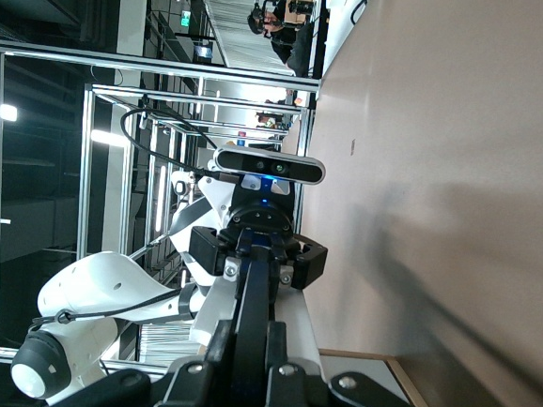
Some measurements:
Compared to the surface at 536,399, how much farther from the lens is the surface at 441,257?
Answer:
Looks like 0.119 meters.
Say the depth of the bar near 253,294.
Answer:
0.178 meters from the camera.
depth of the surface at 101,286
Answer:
It's roughly 0.504 meters from the lens.
